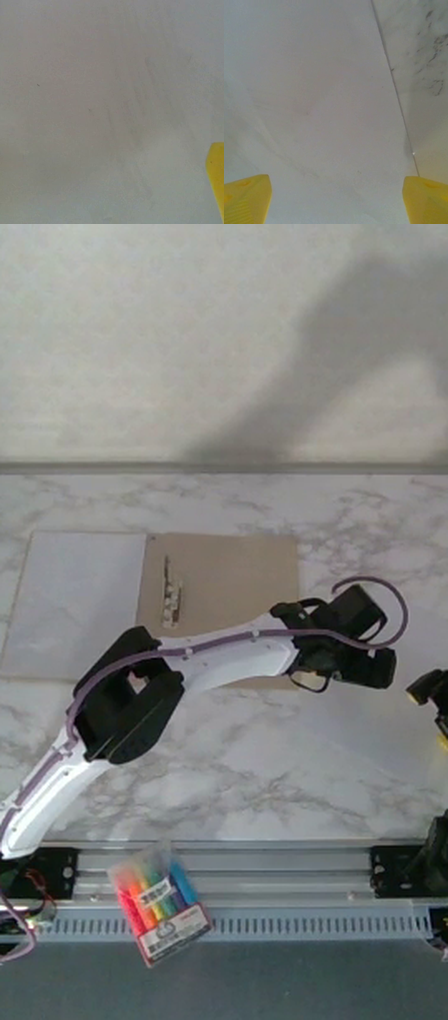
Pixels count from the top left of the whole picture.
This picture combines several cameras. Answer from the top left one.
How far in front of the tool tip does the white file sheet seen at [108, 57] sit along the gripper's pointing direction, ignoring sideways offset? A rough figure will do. 3 cm or so.
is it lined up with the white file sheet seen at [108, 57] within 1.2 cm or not no
